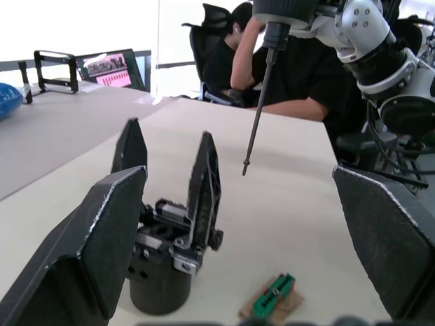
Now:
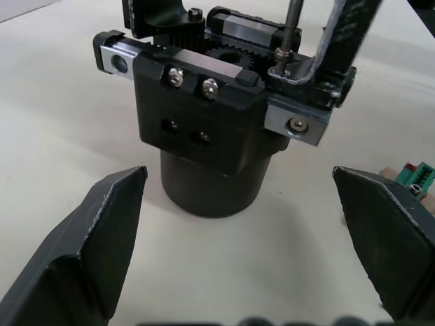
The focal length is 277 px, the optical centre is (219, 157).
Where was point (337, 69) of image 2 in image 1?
[201, 241]
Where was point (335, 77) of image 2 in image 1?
[201, 244]
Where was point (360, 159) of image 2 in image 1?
[258, 270]
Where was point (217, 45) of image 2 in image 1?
[158, 223]
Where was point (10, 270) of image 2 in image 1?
out of view
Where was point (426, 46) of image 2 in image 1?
[329, 176]
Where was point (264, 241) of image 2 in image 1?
out of view
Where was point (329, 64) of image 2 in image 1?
[195, 241]
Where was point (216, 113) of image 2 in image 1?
[149, 264]
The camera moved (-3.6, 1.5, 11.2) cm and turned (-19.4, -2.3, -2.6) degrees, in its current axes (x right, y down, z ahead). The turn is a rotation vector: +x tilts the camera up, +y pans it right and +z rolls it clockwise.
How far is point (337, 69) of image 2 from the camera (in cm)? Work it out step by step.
Same point in image 1: (201, 241)
Lens distortion: small
Without the rotation = (201, 241) rotated by (19.4, 2.3, 2.6) degrees = (211, 144)
Shift in x = 211 - 337 = -126 px
Pixels from centre = 211 - 219 = -8 px
Depth = (focal length × move right - pixels from centre × move ahead) / shift = (277 × (-3.6) - (-8) × 11.2) / (-126) = (-997.2 - (-89.6)) / (-126) = -907.6 / (-126) = 7.2 cm
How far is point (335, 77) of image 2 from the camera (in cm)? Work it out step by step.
Same point in image 1: (201, 244)
Lens distortion: small
Without the rotation = (201, 244) rotated by (19.4, 2.3, 2.6) degrees = (211, 147)
Shift in x = 211 - 335 = -124 px
Pixels from centre = 211 - 219 = -8 px
Depth = (focal length × move right - pixels from centre × move ahead) / shift = (277 × (-3.6) - (-8) × 11.2) / (-124) = (-997.2 - (-89.6)) / (-124) = -907.6 / (-124) = 7.3 cm
